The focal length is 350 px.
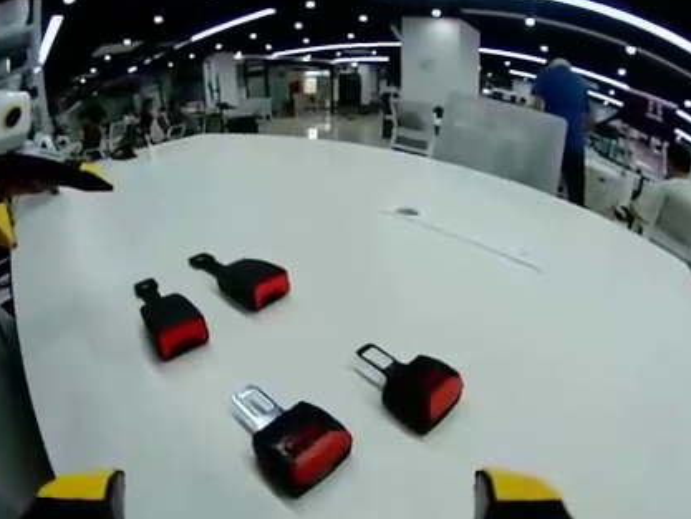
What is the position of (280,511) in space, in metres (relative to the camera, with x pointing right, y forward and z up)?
(-0.032, 0.158, -0.142)

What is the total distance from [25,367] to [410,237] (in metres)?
0.515

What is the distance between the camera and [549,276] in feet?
1.496

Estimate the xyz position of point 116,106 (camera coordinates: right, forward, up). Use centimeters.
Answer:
(-400.2, 507.3, 308.3)

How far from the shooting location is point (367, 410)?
0.233m

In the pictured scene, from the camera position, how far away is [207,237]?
18.99 inches

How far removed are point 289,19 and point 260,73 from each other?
1232 millimetres

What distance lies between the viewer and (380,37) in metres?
5.576

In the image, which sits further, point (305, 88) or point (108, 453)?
point (305, 88)

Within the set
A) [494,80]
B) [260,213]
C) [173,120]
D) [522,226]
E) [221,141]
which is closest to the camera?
[260,213]

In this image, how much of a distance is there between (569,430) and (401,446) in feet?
0.496

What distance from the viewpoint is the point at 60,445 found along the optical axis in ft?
0.535

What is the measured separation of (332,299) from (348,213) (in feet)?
0.868

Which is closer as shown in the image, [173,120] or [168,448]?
[168,448]

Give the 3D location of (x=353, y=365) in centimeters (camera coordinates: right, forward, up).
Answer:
(0.8, 27.3, -8.5)

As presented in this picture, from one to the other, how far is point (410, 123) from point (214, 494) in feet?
10.328

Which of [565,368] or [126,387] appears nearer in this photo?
[126,387]

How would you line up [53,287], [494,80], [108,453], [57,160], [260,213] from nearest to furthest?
[108,453], [57,160], [53,287], [260,213], [494,80]

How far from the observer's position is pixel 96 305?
321 mm

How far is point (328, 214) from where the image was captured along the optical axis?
583mm

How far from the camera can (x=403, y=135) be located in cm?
293.9

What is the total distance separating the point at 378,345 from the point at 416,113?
3.001 m

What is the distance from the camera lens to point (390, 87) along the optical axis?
18.167ft
